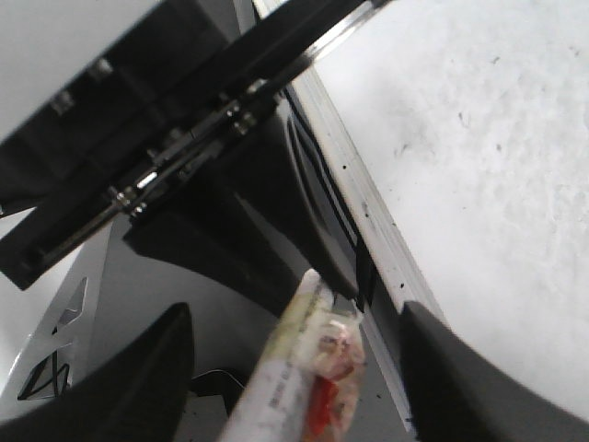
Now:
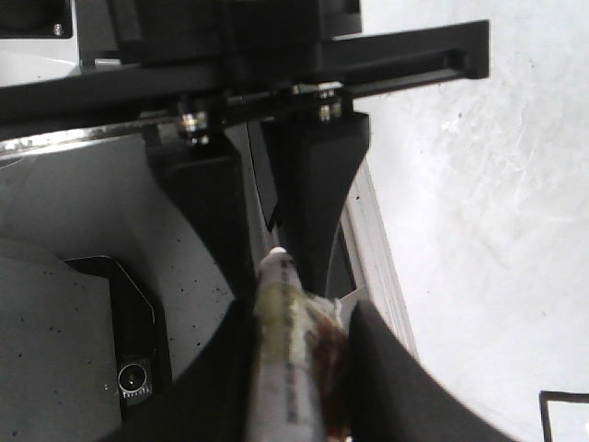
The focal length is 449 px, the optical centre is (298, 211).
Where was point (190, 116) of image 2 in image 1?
moved
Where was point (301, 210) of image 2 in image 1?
moved
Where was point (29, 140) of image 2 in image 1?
moved
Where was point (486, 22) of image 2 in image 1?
moved
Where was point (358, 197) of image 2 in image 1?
[402, 284]
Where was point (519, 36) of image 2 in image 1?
[544, 22]
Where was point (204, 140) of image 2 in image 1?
moved
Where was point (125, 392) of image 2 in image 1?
out of view
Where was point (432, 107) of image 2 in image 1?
[460, 147]
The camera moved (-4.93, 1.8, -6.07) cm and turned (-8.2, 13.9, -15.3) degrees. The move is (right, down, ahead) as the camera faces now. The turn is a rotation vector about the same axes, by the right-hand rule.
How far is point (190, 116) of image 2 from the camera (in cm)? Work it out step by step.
In image 1: it moved, so can't triangulate
Depth by eye ≈ 11.3 cm
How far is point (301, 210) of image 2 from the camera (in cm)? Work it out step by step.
In image 1: it moved, so can't triangulate
Depth by eye ≈ 13.1 cm
